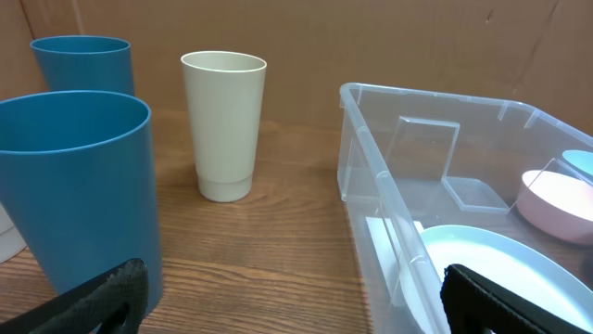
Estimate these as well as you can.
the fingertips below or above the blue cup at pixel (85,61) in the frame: below
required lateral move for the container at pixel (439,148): right
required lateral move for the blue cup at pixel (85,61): left
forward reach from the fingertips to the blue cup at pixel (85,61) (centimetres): 23
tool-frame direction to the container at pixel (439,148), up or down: down
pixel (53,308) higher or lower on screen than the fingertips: lower
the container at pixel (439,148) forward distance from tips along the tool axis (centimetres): 34
